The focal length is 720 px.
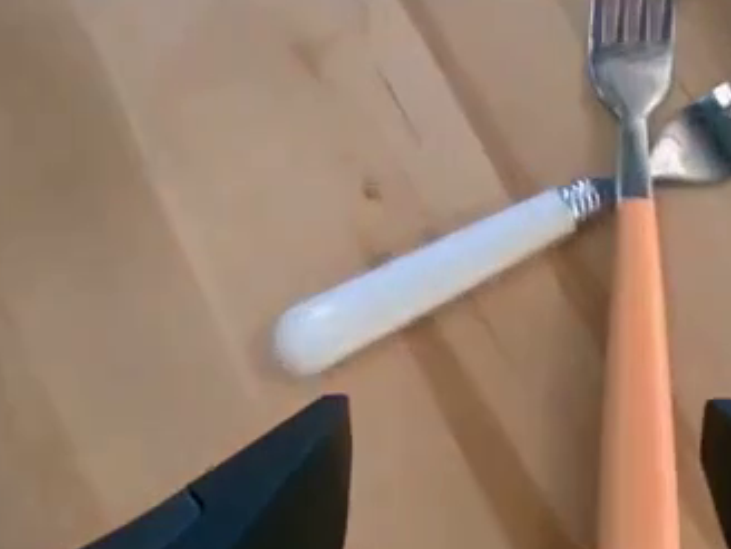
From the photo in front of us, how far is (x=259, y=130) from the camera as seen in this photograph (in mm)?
215

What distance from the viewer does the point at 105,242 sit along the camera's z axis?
0.215 metres

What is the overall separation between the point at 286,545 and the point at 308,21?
17.7 centimetres

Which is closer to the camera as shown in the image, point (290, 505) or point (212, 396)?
point (290, 505)

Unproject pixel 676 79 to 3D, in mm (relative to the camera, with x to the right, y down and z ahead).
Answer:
(87, -55, 194)

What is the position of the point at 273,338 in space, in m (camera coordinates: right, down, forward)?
(-0.024, 0.017, 0.197)

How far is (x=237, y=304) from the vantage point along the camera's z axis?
203 millimetres

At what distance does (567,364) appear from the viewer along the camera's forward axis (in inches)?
7.12

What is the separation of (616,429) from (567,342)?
0.026 meters

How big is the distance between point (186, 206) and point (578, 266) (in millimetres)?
110

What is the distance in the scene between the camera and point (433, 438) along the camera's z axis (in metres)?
0.183

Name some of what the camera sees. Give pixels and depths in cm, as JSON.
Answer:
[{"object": "white-handled fork", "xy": [417, 282], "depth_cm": 18.9}, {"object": "orange-handled fork", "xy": [636, 413], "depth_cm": 16.5}]

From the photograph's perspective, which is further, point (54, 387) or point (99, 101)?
point (99, 101)

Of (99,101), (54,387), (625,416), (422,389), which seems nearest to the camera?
(625,416)

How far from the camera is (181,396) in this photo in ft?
0.654

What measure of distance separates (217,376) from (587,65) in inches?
5.22

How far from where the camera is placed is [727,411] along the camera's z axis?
91mm

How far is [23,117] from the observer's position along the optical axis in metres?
0.230
